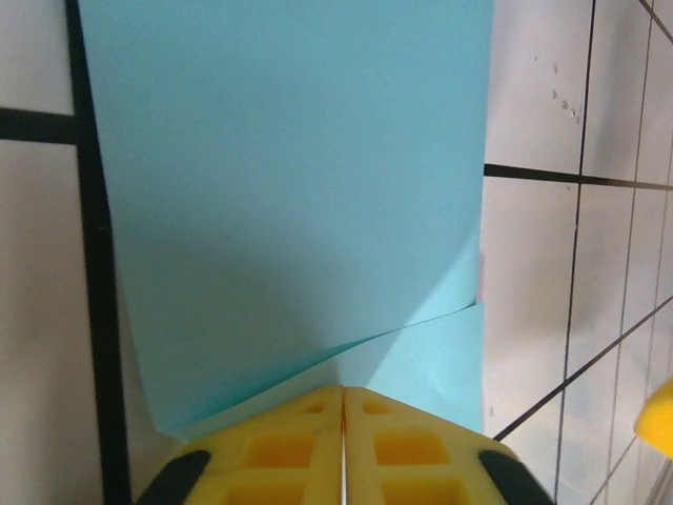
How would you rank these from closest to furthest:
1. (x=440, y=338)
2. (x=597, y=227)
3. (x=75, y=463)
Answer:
(x=75, y=463) → (x=440, y=338) → (x=597, y=227)

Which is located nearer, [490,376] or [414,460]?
[414,460]

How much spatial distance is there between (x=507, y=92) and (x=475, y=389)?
10.0 cm

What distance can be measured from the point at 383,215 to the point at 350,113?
25mm

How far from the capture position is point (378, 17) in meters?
0.093

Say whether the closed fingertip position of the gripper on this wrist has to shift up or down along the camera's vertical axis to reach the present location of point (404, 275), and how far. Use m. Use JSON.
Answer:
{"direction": "up", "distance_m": 0.029}

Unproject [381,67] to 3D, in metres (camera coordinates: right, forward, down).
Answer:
(0.011, 0.096, -0.043)

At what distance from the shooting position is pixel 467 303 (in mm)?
131

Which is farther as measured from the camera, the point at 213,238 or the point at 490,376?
the point at 490,376

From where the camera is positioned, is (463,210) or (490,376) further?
(490,376)

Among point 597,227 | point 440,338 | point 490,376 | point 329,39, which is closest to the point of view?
point 329,39

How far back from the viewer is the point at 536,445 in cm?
18.7

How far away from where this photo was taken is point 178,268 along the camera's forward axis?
0.223 ft

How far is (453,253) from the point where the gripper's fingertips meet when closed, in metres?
0.056

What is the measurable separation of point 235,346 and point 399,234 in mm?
50

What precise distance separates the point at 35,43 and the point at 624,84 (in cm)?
26.5

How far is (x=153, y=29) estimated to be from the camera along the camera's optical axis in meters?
0.062

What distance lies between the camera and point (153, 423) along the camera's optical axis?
0.068 meters

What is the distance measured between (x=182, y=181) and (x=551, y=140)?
15.2 centimetres

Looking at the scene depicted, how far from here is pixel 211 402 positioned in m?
0.074

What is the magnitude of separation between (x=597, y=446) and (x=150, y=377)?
293mm

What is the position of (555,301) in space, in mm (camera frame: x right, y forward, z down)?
(99, 185, 21)

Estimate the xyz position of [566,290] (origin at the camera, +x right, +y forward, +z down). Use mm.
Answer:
(108, 193, 17)

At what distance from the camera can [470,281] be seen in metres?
0.131

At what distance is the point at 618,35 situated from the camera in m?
0.208

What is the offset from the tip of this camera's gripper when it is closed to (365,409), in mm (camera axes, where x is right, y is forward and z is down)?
(5, -14, -4)

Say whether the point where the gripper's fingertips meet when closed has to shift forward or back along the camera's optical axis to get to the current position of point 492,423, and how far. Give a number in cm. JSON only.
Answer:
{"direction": "forward", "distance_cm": 6.0}
